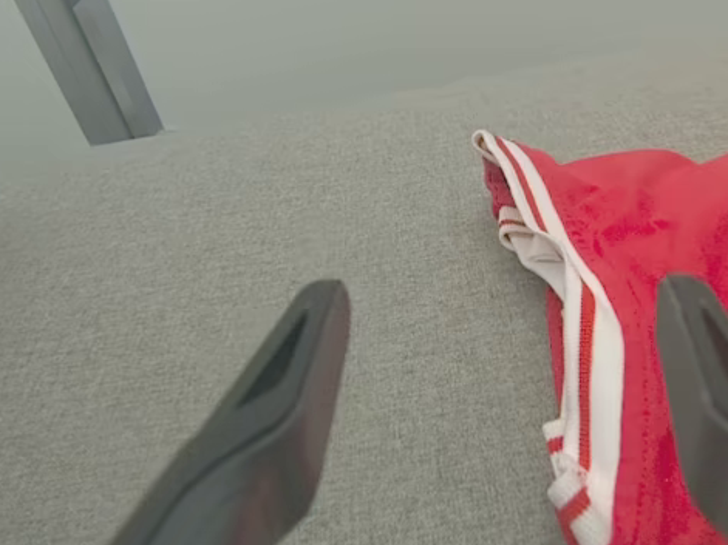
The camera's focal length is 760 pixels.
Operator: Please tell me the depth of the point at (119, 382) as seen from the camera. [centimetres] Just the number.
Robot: 26.5
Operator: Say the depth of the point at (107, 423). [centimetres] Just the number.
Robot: 25.2
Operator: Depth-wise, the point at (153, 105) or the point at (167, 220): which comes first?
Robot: point at (167, 220)
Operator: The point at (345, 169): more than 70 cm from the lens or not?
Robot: no
